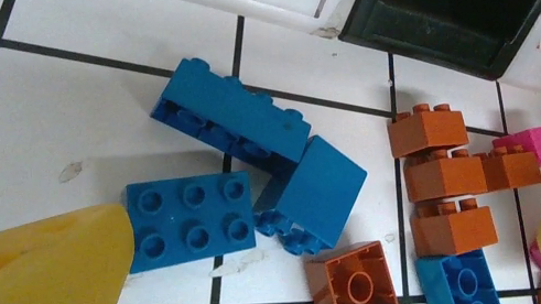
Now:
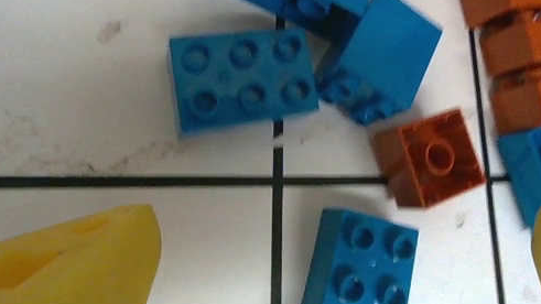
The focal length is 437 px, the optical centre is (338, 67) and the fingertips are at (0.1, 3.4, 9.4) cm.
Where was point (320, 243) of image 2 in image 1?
out of view
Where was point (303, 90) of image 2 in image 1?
[243, 231]
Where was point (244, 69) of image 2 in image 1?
[191, 211]
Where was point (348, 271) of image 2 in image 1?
out of view
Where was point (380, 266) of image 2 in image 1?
out of view
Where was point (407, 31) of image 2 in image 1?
[336, 176]
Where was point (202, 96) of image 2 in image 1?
[152, 238]
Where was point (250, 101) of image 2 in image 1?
[195, 243]
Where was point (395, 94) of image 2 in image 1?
[322, 235]
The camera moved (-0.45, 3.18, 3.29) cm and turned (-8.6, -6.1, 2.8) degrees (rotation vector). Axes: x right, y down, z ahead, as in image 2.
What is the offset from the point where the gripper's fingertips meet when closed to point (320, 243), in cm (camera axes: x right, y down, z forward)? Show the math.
Same point in image 1: out of view, so can't triangulate
Depth by eye: about 15.8 cm
Right of the camera = (x - centre x) * depth / focal length = (320 - 338) * 15.8 / 437 = -0.7 cm
Down from the camera = (y - centre y) * depth / focal length = (243 - 67) * 15.8 / 437 = 6.4 cm
From the fingertips = (right, down, depth) - fingertips = (-0.7, 6.4, 15.8) - (0.1, 3.4, 9.4) = (-0.8, 3.0, 6.4) cm
Between the fingers? no
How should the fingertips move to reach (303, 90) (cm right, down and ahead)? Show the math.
Same point in image 1: (243, 231)
Lens distortion: small
Corrected for the turn = (243, 231) rotated by (8.6, 6.1, -2.8) degrees = (300, 161)
Disparity in y = 161 - 90 = 71 px
Pixels from centre = 161 - 67 = 94 px
Depth = (focal length * move down - pixels from centre * move ahead) / disparity = (437 * 3.18 - 94 * 3.29) / 71 = (1389.66 - 309.26) / 71 = 1080.4 / 71 = 15.2 cm
Right of the camera = (x - centre x) * depth / focal length = (303 - 338) * 15.2 / 437 = -1.2 cm
Down from the camera = (y - centre y) * depth / focal length = (90 - 67) * 15.2 / 437 = 0.8 cm
From the fingertips = (right, down, depth) - fingertips = (-1.2, 0.8, 15.2) - (0.1, 3.4, 9.4) = (-1.3, -2.6, 5.8) cm
Between the fingers? no
